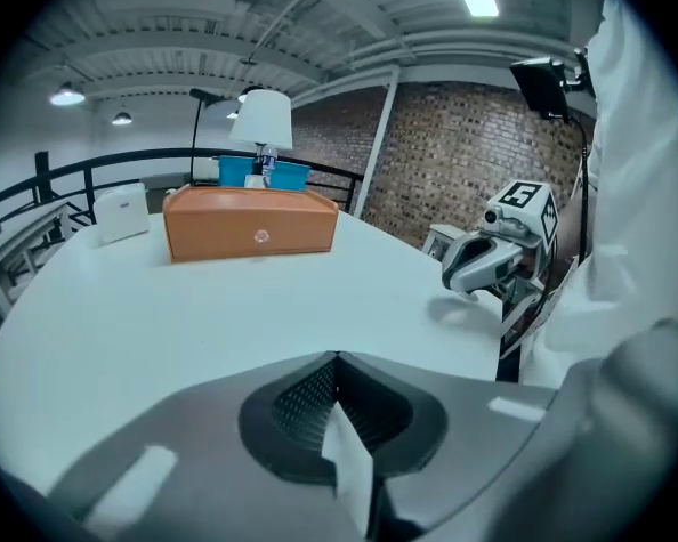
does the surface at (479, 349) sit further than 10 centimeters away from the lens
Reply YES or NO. YES
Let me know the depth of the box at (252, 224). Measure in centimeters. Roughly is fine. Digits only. 20
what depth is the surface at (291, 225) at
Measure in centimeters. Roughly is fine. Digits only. 23
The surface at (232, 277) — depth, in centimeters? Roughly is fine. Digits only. 18
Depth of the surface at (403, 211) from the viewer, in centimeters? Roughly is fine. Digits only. 185
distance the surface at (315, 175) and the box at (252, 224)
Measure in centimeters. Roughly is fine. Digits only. 284
